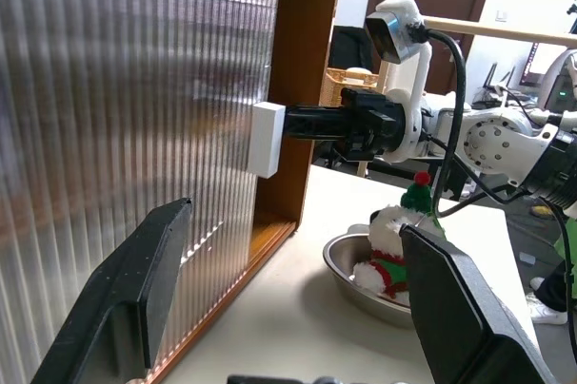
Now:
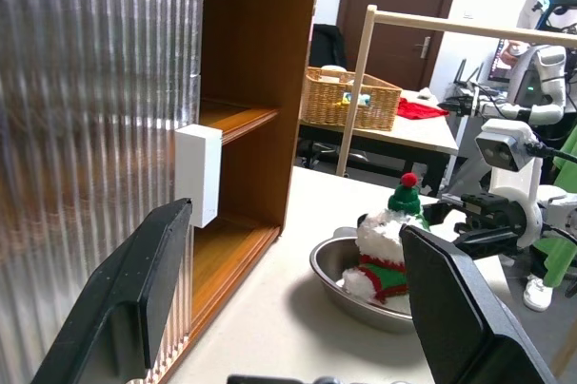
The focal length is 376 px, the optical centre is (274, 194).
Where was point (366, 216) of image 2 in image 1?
[378, 212]
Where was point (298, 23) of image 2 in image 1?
[318, 24]
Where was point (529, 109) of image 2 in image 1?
[560, 115]
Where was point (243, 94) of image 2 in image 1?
hidden
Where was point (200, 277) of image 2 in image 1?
hidden
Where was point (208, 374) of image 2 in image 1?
[220, 354]
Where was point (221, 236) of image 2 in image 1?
hidden
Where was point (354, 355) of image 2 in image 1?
[362, 346]
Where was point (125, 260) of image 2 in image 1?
on the gripper
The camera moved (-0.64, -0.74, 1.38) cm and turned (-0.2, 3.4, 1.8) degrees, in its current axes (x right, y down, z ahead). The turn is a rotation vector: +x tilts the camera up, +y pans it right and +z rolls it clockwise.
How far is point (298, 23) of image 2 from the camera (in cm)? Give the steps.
In image 1: (318, 24)
Lens distortion: small
Without the rotation = (318, 24) rotated by (0.2, -3.4, -1.8) degrees = (290, 22)
Shift in x = 290 - 298 = -8 px, too small to triangulate
Depth: about 37.6 cm
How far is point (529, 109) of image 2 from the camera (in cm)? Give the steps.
In image 1: (560, 115)
Lens distortion: small
Without the rotation = (560, 115) rotated by (0.2, -3.4, -1.8) degrees = (524, 109)
Shift in x = 524 - 529 = -5 px, too small to triangulate
Depth: about 136.1 cm
